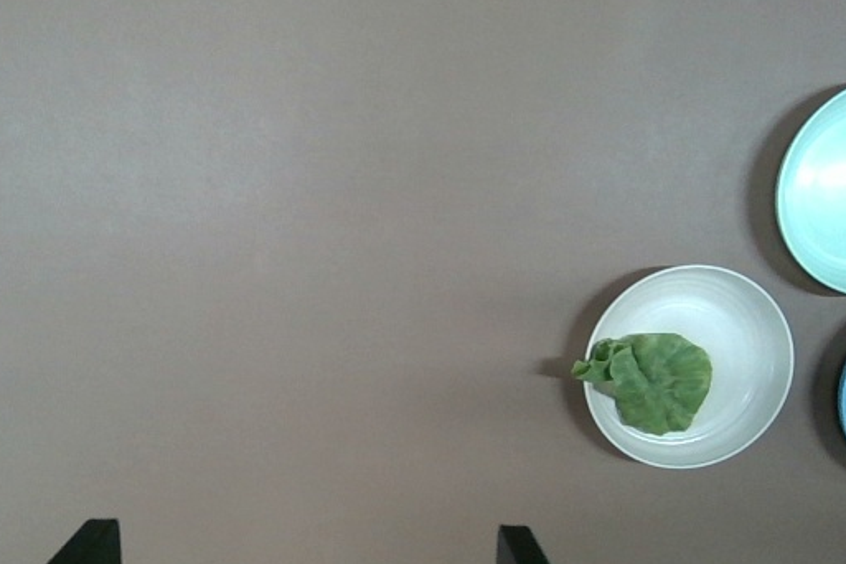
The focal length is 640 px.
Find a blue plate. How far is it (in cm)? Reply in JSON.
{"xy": [827, 169], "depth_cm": 58.8}
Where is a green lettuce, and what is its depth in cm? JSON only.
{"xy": [653, 373], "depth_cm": 61.0}
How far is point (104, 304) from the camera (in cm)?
62.6
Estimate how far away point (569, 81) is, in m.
0.59
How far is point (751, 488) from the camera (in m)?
0.64
